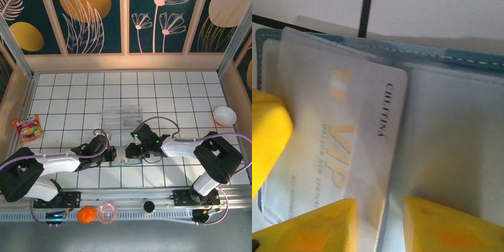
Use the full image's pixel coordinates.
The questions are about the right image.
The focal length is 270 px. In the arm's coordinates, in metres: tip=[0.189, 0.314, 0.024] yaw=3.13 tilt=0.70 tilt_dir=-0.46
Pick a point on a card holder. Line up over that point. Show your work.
Card holder: pixel (483, 150)
Where the gripper would land: (389, 204)
Error right in the picture ≈ 0.030 m
Error up in the picture ≈ 0.023 m
Picture right, in the arm's axes = (cos(yaw), sin(yaw)) = (cos(3.13), sin(3.13)) = (-1.000, 0.012)
Picture up, in the arm's axes = (-sin(yaw), cos(yaw)) = (-0.012, -1.000)
Move = error right · picture right + error up · picture up = 0.030 · (-1.000, 0.012) + 0.023 · (-0.012, -1.000) = (-0.030, -0.023) m
Target = tip + move = (0.189, 0.314) + (-0.030, -0.023) = (0.159, 0.291) m
Distance to move = √((-0.030)² + (-0.023)²) = 0.038 m
Lined up to begin with (within 0.02 m)? 0.038 ≥ 0.02, so no
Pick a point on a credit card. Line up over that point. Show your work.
Credit card: pixel (354, 123)
Where the gripper would land: (389, 204)
Error right in the picture ≈ -0.014 m
Error up in the picture ≈ 0.029 m
Picture right, in the arm's axes = (cos(yaw), sin(yaw)) = (cos(3.13), sin(3.13)) = (-1.000, 0.012)
Picture up, in the arm's axes = (-sin(yaw), cos(yaw)) = (-0.012, -1.000)
Move = error right · picture right + error up · picture up = -0.014 · (-1.000, 0.012) + 0.029 · (-0.012, -1.000) = (0.014, -0.029) m
Target = tip + move = (0.189, 0.314) + (0.014, -0.029) = (0.203, 0.285) m
Distance to move = √(0.014² + (-0.029)²) = 0.032 m
Lined up to begin with (within 0.02 m)? 0.032 ≥ 0.02, so no
